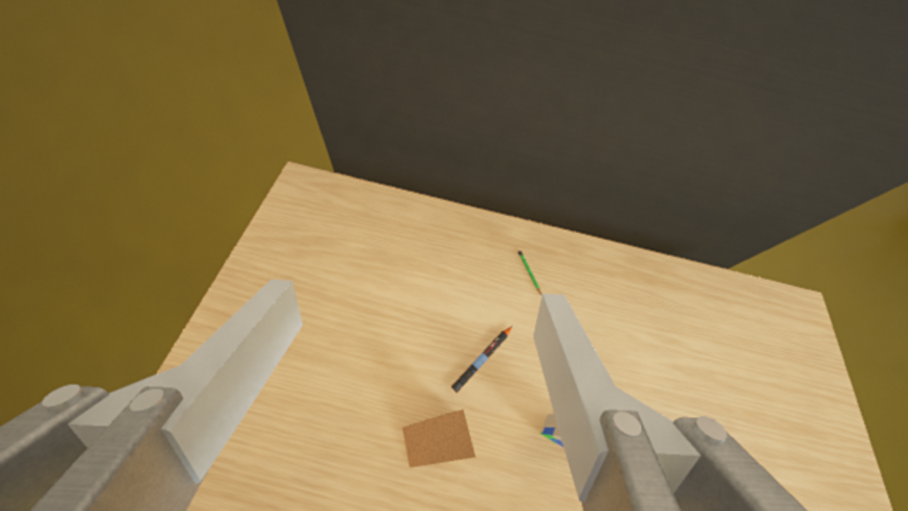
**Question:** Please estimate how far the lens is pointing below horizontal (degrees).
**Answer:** 63

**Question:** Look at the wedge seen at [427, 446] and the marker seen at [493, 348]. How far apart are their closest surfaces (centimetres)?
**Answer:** 2

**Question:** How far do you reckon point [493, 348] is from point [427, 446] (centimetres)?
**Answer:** 15

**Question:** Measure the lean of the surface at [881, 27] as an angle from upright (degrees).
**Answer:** 0

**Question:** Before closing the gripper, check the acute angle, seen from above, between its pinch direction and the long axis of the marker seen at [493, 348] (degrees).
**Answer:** 48

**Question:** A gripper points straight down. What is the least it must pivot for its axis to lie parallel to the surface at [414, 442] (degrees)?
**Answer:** 38

